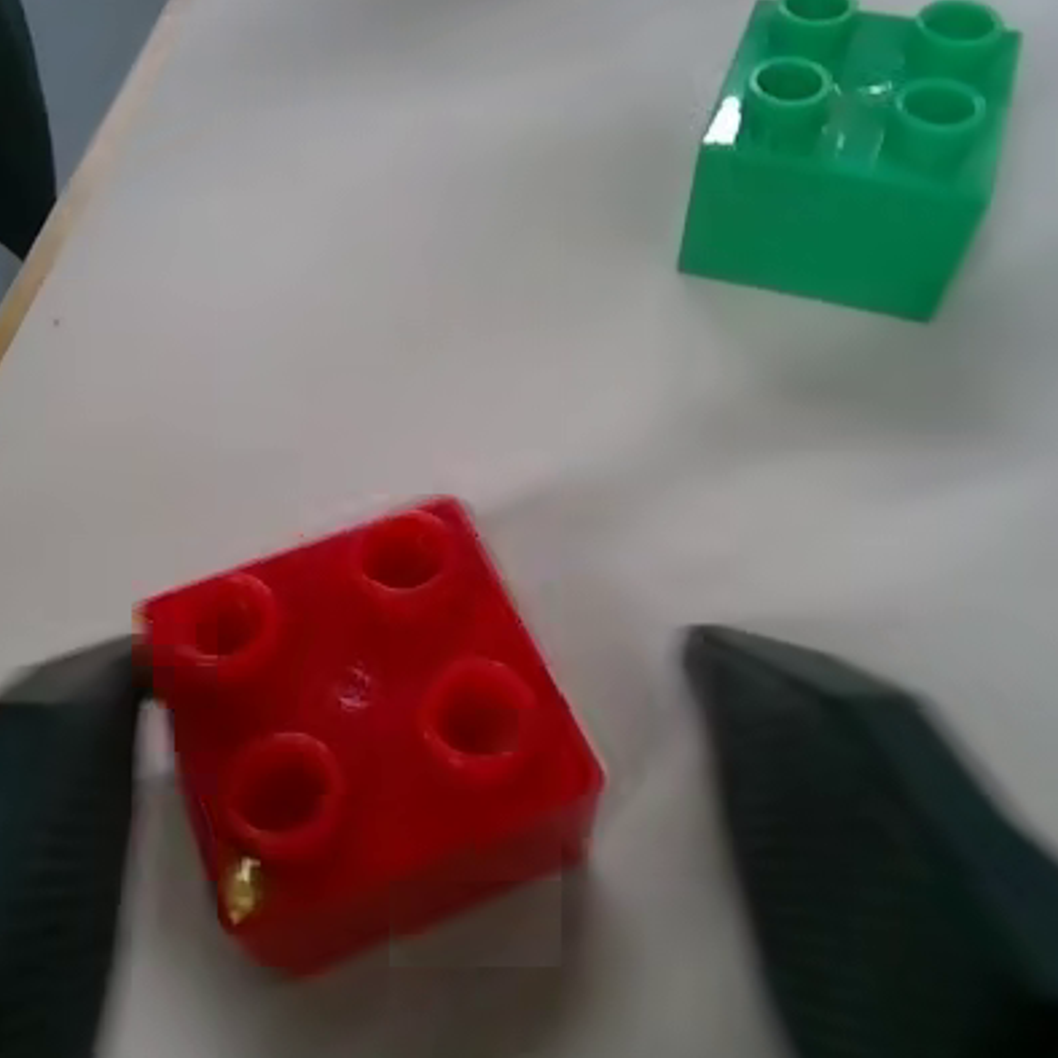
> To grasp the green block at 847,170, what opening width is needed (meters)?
About 0.03 meters.
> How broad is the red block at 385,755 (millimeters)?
Best guess: 31 millimeters.
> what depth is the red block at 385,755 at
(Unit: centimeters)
9 centimeters.
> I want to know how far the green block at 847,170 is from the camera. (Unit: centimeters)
It's roughly 12 centimeters from the lens.
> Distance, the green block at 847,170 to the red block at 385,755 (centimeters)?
Around 9 centimeters, point to point.
